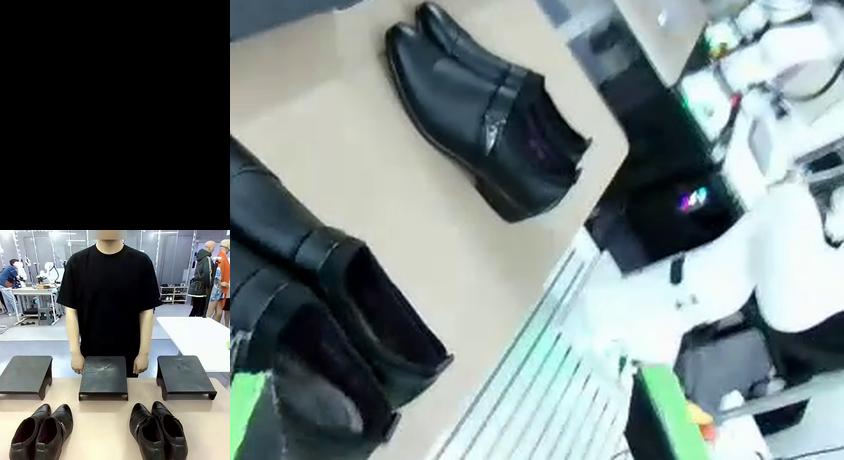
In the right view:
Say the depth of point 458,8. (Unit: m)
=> 0.855 metres.
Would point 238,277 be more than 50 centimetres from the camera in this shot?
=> No.
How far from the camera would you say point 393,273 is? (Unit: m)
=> 0.584 metres.
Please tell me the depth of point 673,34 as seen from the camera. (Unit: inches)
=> 84.6 inches.
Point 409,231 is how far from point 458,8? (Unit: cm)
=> 39.1 centimetres.
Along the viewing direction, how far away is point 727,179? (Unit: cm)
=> 219.3 centimetres.
